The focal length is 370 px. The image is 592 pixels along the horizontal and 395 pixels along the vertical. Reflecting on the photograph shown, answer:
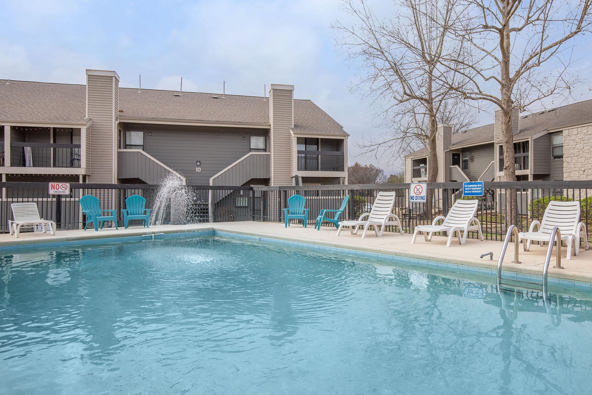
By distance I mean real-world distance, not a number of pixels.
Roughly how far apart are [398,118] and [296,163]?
6.21 meters

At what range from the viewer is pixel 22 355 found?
293 cm

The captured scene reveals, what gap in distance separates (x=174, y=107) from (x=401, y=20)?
1249cm

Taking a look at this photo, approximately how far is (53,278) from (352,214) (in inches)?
299

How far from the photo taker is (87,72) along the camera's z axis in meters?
16.9

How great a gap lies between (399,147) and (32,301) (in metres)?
14.4

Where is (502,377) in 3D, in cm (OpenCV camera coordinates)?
(144, 125, 258)

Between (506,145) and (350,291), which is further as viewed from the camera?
(506,145)

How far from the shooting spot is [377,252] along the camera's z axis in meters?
7.02

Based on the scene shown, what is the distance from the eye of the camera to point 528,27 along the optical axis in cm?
1066

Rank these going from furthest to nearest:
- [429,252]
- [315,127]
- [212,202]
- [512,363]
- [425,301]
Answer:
[315,127], [212,202], [429,252], [425,301], [512,363]

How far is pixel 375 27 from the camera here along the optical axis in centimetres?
1280

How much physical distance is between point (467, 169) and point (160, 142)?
21.5 m

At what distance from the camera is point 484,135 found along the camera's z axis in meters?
25.8

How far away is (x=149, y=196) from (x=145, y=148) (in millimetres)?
5682

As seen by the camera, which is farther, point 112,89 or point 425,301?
point 112,89

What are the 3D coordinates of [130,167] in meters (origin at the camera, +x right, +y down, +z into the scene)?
(-7.89, -1.45, 17.59)

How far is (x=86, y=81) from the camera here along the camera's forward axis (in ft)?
59.5

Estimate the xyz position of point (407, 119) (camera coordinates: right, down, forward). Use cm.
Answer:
(470, -331, 1565)

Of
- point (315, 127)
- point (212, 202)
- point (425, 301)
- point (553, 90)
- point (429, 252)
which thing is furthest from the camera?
point (315, 127)

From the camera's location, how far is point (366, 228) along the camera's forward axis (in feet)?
29.4

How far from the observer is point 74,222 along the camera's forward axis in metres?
11.7
